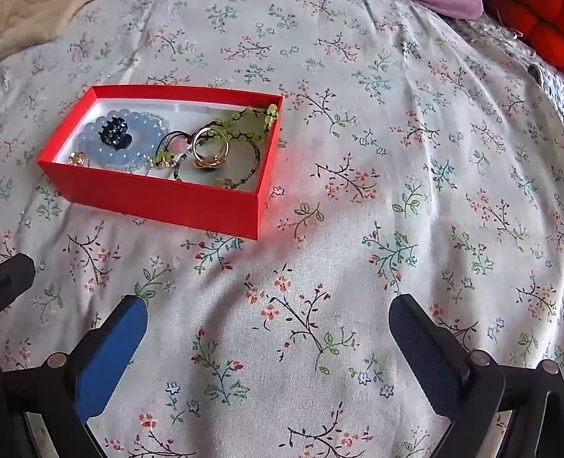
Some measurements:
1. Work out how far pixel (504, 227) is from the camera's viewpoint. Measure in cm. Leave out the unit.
21.5
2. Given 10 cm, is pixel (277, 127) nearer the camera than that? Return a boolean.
False
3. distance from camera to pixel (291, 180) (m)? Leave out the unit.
0.231
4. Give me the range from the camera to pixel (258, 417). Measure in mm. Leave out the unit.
148
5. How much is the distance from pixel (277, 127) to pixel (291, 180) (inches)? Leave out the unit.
2.1
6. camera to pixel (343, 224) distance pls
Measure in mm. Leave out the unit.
208
